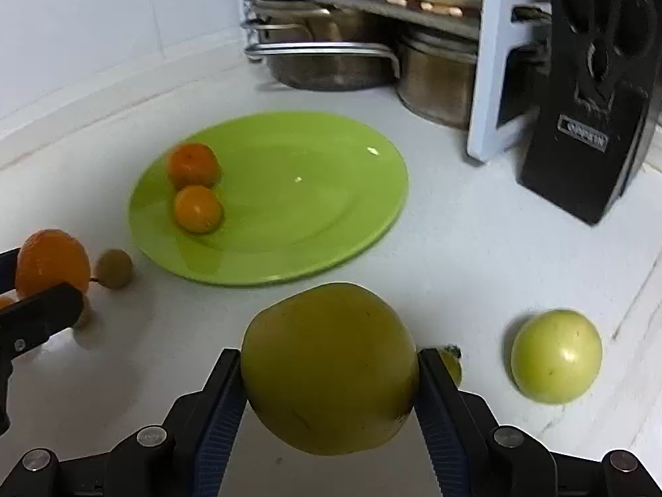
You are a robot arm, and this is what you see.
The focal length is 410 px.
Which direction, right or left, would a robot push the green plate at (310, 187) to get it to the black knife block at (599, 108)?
Right.

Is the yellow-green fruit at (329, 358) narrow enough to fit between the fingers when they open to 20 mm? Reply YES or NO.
NO.

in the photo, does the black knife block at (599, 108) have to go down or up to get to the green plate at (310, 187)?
Down.

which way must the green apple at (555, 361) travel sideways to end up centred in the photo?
Left.

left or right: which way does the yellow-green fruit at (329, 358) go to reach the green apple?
Right.

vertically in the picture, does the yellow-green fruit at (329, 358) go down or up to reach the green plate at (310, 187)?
Up.

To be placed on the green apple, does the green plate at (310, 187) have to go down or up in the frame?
Down.

